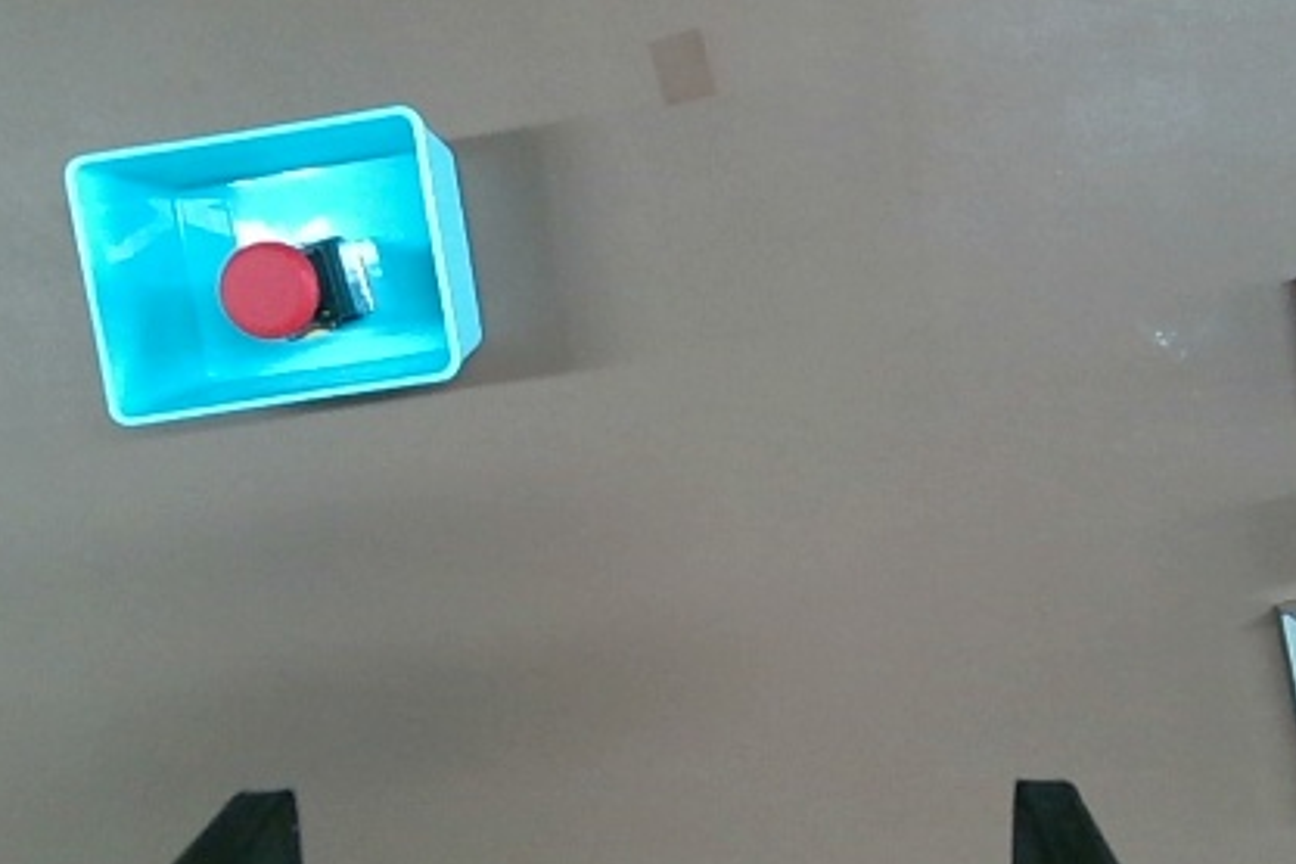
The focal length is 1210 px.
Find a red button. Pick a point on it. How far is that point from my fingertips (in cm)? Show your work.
Where the fingertips would meet: pixel (664, 814), depth ≈ 16.4 cm
Red button: pixel (271, 296), depth ≈ 46.5 cm
Forward = object depth - fingertip depth = 46.5 - 16.4 = 30.1 cm
Right of the fingertips ≈ -17.1 cm
Down from the fingertips ≈ -8.6 cm
Total distance = √(forward² + right² + down²) = √(30.1² + (-17.1)² + (-8.6)²) = 35.7 cm
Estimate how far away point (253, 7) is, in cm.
53.4
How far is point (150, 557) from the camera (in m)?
0.556
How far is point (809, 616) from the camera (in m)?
0.552
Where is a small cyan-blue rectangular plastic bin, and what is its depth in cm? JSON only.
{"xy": [160, 212], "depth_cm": 52.3}
